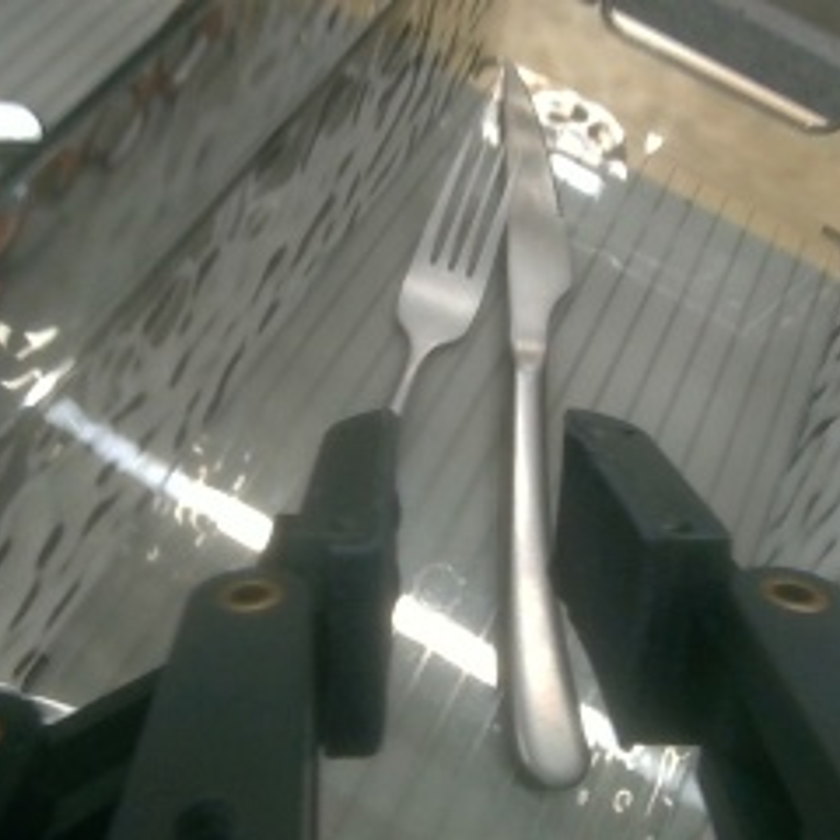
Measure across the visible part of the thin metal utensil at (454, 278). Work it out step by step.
True size ≈ 2.4 cm
Opposite edges: (411, 262), (483, 289)
Apparent size = √((483 - 411)² + (289 - 262)²) = 77 px
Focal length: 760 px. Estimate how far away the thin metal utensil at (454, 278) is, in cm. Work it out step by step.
Depth = focal length × true size / apparent size = 760 × 2.4 / 77 = 23.7 cm
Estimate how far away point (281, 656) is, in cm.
6.2
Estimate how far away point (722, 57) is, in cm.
24.1
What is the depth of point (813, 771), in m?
0.053
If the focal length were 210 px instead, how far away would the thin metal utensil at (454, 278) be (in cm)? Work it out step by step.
Depth = focal length × true size / apparent size = 210 × 2.4 / 77 = 6.5 cm
